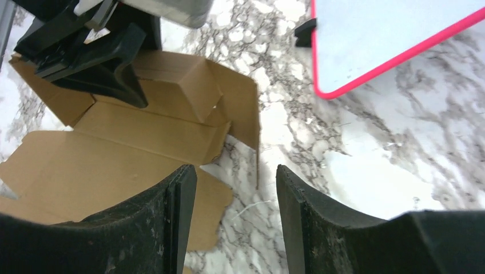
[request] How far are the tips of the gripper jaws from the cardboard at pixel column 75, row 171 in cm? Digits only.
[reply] 23
